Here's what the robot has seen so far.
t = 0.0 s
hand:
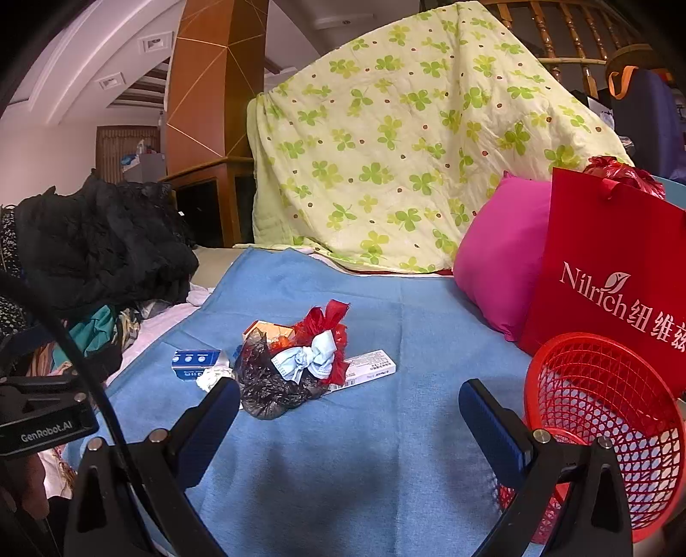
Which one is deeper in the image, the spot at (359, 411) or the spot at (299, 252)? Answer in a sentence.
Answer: The spot at (299, 252) is the farther one.
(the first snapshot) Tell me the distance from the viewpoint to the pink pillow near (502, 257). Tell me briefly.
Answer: About 0.463 m.
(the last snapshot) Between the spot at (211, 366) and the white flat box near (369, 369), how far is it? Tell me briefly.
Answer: Close to 0.235 m.
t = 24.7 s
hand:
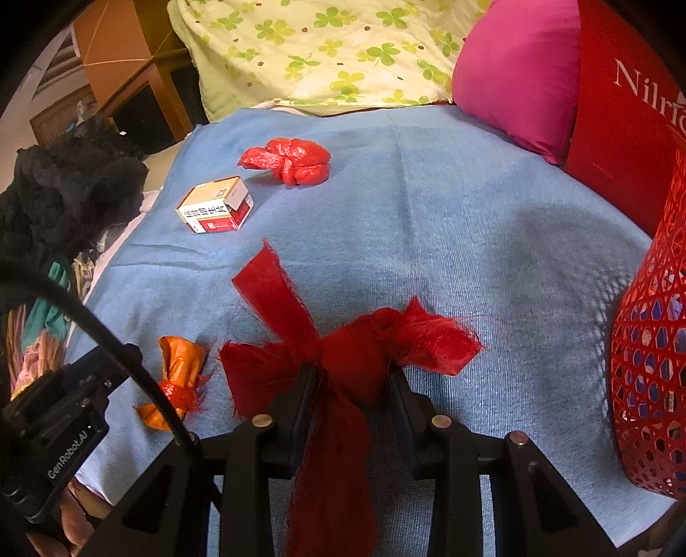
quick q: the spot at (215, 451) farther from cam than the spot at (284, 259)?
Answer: No.
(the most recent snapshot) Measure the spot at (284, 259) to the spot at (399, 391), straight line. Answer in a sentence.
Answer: My estimate is 0.158 m.
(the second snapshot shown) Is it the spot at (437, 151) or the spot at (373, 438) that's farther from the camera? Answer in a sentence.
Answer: That would be the spot at (437, 151).
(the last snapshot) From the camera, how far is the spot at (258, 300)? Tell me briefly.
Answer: 0.108 m, roughly.
